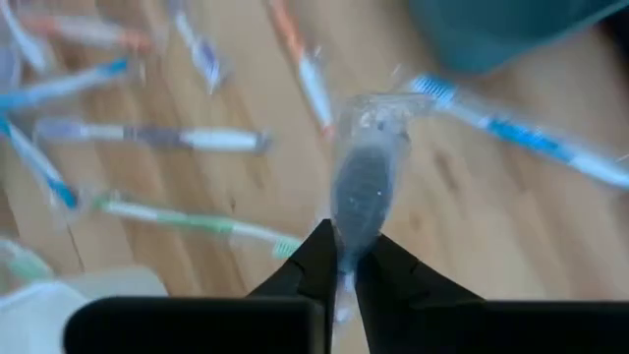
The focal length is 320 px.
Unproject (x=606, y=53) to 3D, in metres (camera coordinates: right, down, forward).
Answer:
(0.211, -0.090, 0.228)

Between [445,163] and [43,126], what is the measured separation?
0.330m

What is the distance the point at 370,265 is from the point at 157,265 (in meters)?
0.229

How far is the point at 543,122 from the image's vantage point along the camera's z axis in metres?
0.230

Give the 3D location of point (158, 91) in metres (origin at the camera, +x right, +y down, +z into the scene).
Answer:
(-0.128, -0.071, 0.259)

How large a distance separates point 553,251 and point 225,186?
250 millimetres

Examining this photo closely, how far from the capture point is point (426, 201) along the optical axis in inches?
9.39

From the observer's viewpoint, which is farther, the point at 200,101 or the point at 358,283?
the point at 200,101

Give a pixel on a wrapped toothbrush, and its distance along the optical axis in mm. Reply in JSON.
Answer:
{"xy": [363, 186], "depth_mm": 84}

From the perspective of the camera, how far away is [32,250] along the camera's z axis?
0.264m

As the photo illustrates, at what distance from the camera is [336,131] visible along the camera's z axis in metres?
0.245

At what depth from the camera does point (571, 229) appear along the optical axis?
0.229 m

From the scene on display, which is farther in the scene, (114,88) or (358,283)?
(114,88)

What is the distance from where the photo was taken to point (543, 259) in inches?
9.06

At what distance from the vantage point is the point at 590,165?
224 mm

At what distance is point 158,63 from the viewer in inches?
10.22

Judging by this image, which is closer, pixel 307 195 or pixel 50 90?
pixel 307 195

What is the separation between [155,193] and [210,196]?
4.6cm
